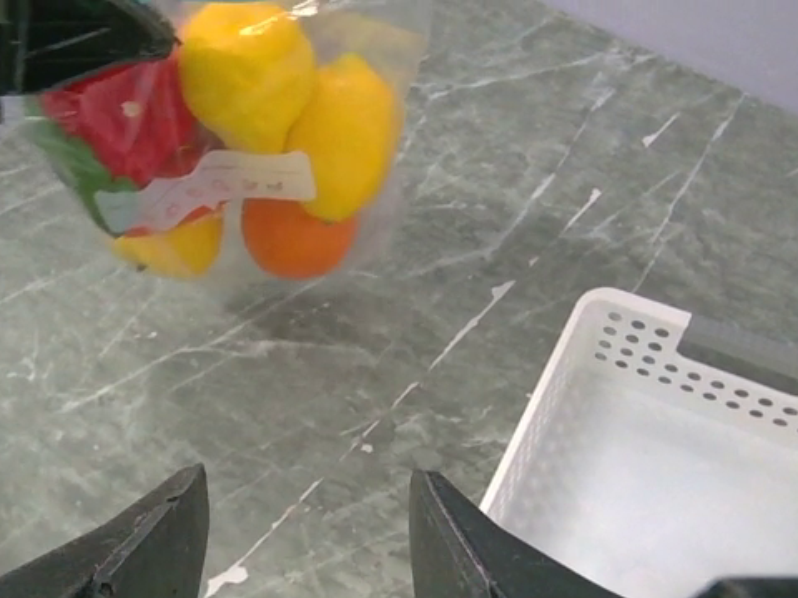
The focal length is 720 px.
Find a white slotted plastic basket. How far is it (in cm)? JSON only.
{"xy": [719, 455], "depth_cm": 47.8}
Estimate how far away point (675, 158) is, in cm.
59.1
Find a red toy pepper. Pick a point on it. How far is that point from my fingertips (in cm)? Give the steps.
Where the fingertips would meet: pixel (309, 484), depth: about 14.9 cm
Red toy pepper: pixel (120, 110), depth: about 33.6 cm
Ahead = object depth - fingertip depth = 33.6 - 14.9 = 18.7 cm
Right of the fingertips: about -9.6 cm
Down from the fingertips: about -15.1 cm
Straight-line distance = sqrt(ahead^2 + right^2 + down^2) = sqrt(18.7^2 + (-9.6)^2 + (-15.1)^2) = 25.9 cm
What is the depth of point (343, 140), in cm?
38.1
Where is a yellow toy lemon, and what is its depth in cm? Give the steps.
Position in the image: (248, 52)
Edges: (182, 78), (315, 78)
Apparent size = 315 - 182 = 133 px
True size: about 6.4 cm
Distance = focal length * true size / apparent size = 720 * 6.4 / 133 = 34.6 cm
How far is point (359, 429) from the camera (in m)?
0.527
